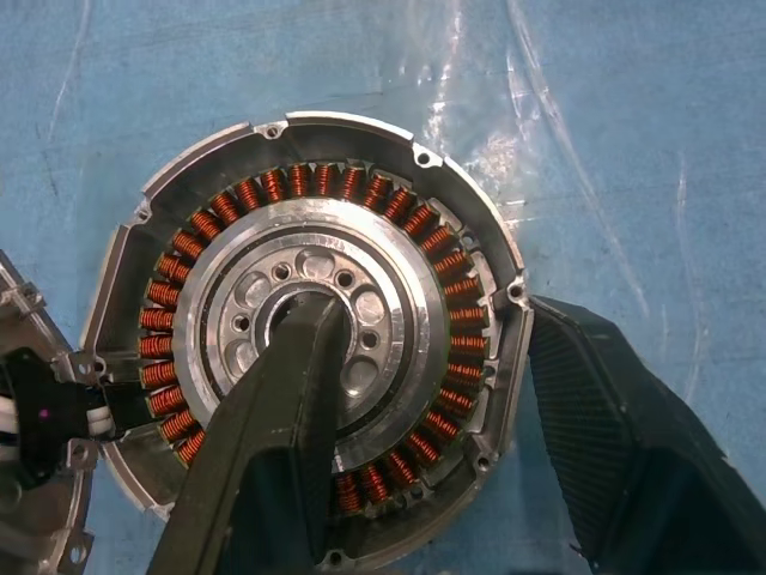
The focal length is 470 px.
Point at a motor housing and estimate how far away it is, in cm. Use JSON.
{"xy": [395, 306], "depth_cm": 10.1}
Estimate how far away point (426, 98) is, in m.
0.13
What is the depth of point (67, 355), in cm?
9.7
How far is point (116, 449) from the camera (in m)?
0.10
